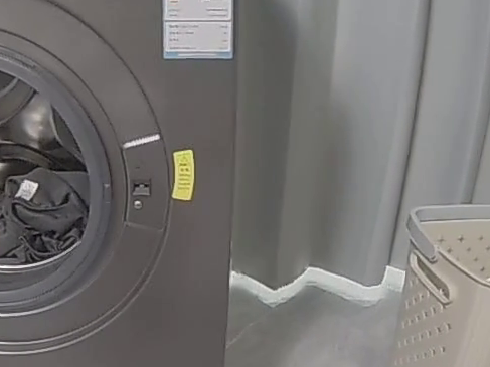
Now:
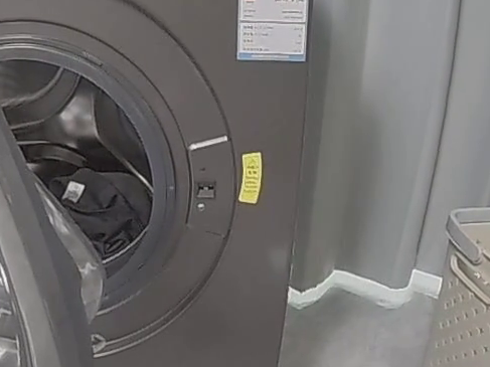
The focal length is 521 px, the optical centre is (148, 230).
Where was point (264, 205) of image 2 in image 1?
[198, 202]
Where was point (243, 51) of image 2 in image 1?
[170, 50]
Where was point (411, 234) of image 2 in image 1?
[383, 232]
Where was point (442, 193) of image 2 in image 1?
[414, 191]
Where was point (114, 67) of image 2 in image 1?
[48, 69]
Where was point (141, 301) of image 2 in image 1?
[85, 297]
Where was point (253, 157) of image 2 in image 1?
[184, 154]
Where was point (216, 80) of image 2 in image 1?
[145, 80]
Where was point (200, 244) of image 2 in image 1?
[139, 241]
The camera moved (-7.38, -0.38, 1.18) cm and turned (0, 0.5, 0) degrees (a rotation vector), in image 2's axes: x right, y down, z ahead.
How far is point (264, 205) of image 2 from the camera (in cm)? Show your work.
Match in image 1: (198, 202)
Lens distortion: small
Without the rotation = (198, 202) rotated by (0, -0.5, 0) degrees = (193, 202)
Disparity in x = 193 - 264 = -71 px
Pixels from centre = 193 - 148 = 45 px
Depth = (focal length · move right - pixels from centre · move ahead) / disparity = (521 · (-7.38) - 45 · 1.18) / (-71) = (-3844.98 - 53.1) / (-71) = -3898.08 / (-71) = 54.9 cm
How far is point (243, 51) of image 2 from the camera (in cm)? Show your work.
Match in image 1: (170, 50)
Lens distortion: too large to triangulate
Depth by eye ≈ 48.2 cm
